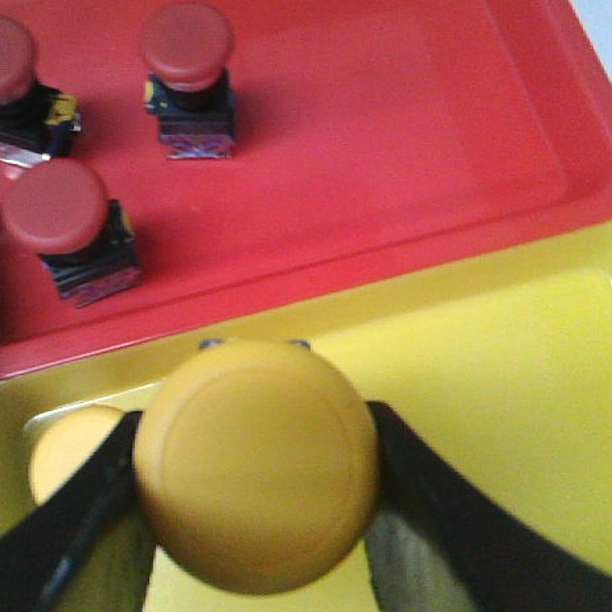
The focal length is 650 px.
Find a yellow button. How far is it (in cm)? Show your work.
Location: (255, 452)
Edges: (136, 466), (377, 466)
Span in pixels = 377 - 136 = 241 px
Actual span ~ 3.4 cm
Distance from the camera = focal length * actual span / span in pixels = 650 * 3.4 / 241 = 9.2 cm
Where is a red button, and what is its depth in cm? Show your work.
Location: (188, 37)
Edges: (157, 13), (220, 76)
Span in pixels = sqrt((220 - 157)**2 + (76 - 13)**2) = 89 px
Actual span ~ 3.6 cm
Distance from the camera = focal length * actual span / span in pixels = 650 * 3.6 / 89 = 26.3 cm
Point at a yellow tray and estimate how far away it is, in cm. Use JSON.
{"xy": [525, 357], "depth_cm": 29.9}
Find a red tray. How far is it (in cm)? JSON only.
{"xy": [431, 122], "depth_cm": 33.9}
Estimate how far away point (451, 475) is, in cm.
8.7
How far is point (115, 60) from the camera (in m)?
0.347
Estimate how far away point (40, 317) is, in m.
0.297
